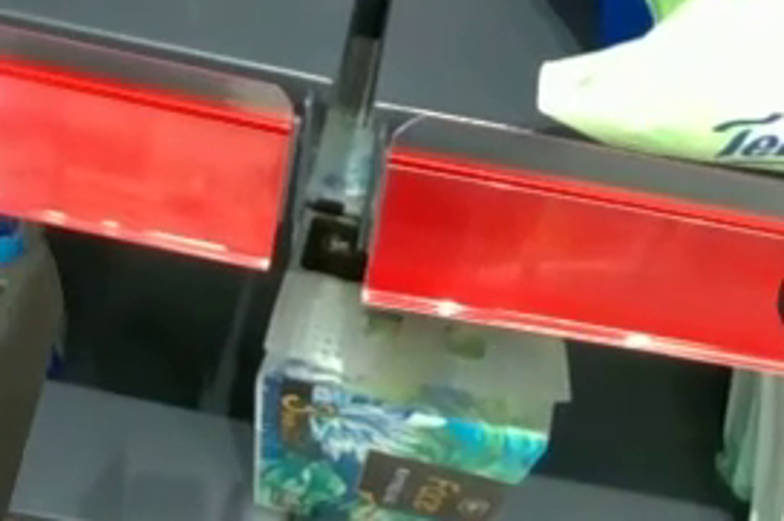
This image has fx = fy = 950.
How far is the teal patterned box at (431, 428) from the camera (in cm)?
44.5
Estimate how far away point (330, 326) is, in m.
0.427
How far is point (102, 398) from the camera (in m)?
0.619
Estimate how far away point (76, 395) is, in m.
0.618
